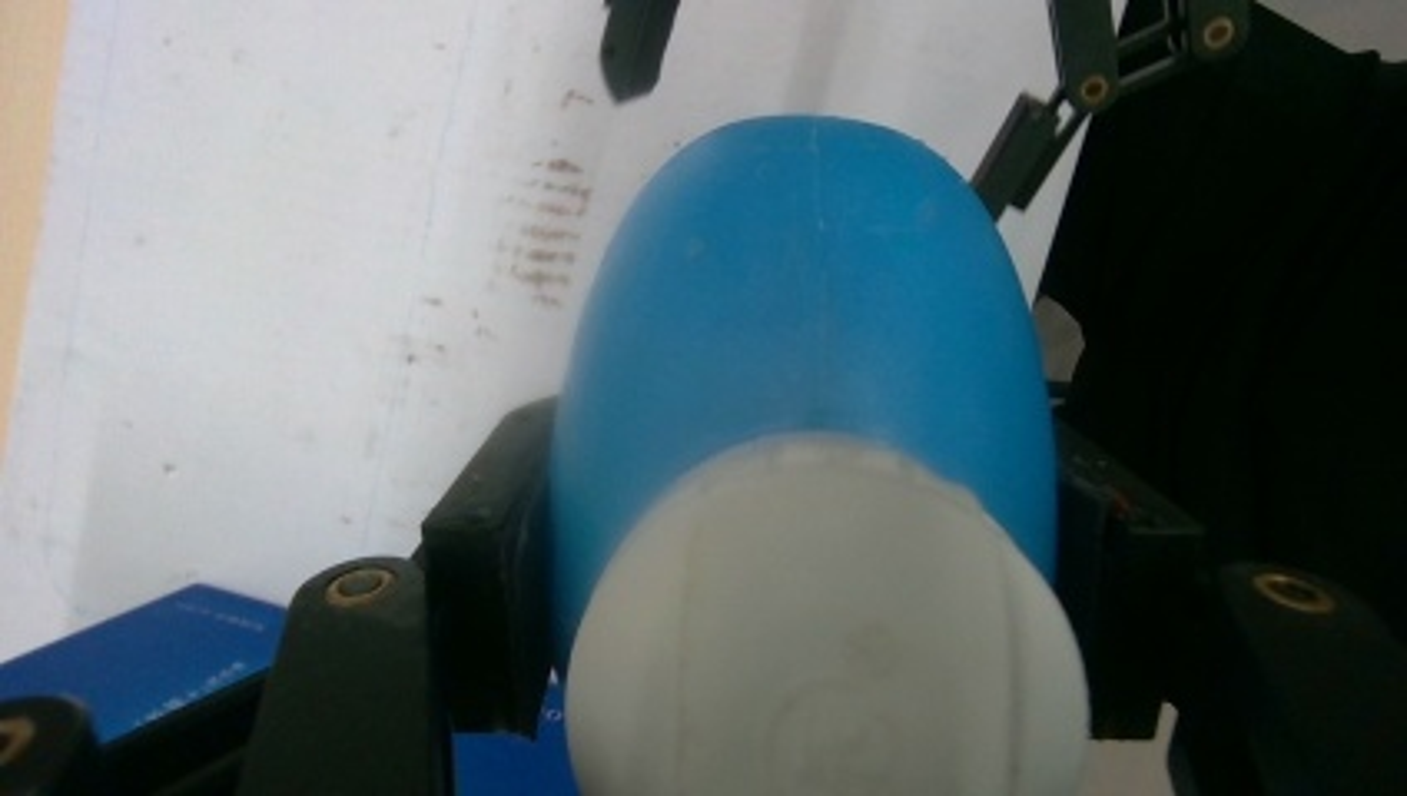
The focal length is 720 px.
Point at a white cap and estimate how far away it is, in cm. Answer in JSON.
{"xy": [824, 651], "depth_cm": 5.5}
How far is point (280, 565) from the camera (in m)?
0.387
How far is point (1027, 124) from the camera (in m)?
0.169
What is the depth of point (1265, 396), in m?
0.362
